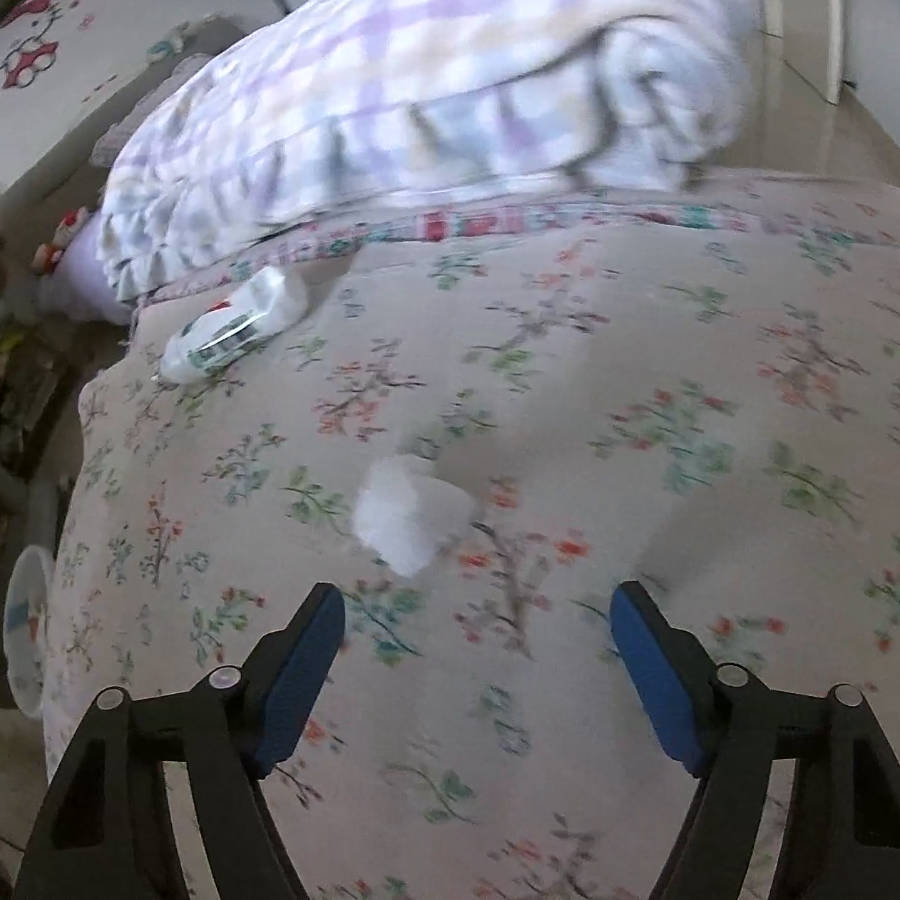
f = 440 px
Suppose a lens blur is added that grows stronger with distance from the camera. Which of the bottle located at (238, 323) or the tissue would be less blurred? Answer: the tissue
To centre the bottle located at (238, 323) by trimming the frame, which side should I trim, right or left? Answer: right
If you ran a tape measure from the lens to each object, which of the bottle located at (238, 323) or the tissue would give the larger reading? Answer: the bottle
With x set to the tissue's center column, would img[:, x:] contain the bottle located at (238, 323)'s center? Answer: no
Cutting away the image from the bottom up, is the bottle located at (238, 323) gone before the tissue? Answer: no
